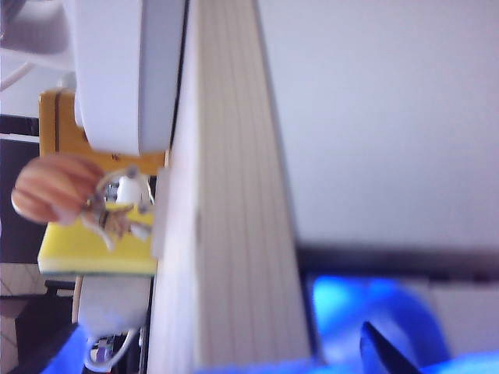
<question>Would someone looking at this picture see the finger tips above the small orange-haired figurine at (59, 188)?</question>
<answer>No.</answer>
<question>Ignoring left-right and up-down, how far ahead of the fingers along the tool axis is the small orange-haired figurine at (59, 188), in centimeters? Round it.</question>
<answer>About 13 cm.</answer>
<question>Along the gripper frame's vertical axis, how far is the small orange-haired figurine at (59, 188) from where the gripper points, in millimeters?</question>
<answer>Down: 38 mm.</answer>
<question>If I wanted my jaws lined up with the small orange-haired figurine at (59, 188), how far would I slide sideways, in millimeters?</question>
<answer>Left: 117 mm.</answer>
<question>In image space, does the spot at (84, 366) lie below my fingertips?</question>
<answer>Yes.</answer>
